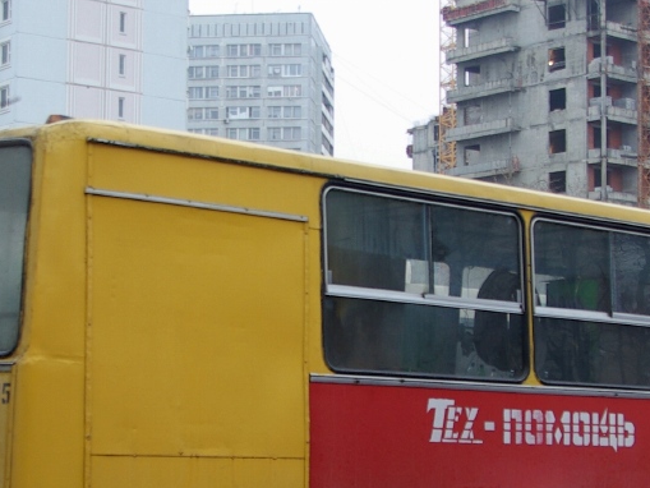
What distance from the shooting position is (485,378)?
8651 mm

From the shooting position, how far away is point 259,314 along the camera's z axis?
7.66 meters

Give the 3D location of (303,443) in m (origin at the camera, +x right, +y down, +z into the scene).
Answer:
(-0.11, 1.04, 7.71)

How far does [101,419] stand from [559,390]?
127 inches

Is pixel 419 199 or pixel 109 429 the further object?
pixel 419 199

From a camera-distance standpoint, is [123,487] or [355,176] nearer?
[123,487]

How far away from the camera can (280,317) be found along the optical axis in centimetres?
774

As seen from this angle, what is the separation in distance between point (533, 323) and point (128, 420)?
9.61 feet

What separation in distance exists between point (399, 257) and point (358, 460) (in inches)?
47.1

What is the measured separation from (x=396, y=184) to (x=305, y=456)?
170 centimetres

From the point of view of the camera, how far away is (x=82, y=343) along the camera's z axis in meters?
6.98

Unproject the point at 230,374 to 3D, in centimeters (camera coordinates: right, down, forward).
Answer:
(-48, 66, 750)

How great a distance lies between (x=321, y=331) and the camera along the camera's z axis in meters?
7.92

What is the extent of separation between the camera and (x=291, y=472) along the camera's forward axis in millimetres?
7640

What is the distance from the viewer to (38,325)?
6902mm

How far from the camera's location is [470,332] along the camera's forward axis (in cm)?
862

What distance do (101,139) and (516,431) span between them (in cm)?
313

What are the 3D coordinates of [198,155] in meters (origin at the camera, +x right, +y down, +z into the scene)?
(-0.64, -0.45, 7.55)

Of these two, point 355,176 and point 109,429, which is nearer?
point 109,429

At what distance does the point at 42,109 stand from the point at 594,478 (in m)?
65.1

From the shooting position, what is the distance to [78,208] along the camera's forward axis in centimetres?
711
